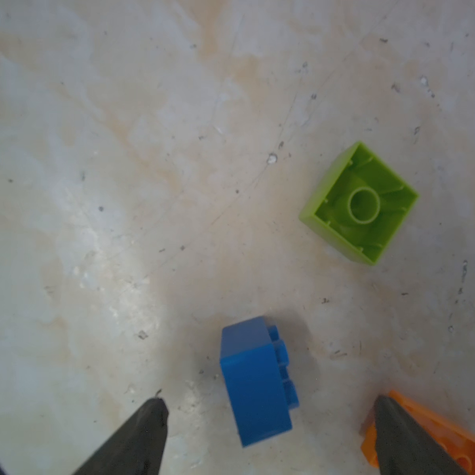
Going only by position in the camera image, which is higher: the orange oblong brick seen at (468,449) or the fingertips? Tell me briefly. In the camera image, the fingertips appear higher than the orange oblong brick seen at (468,449).
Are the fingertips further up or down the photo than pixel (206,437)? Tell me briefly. The fingertips are further up in the photo.
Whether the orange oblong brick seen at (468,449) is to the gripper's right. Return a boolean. True
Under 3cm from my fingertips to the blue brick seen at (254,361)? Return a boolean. True
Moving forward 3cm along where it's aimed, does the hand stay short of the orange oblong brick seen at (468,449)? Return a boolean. False
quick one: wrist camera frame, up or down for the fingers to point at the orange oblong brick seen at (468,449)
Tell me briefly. In the picture, down.
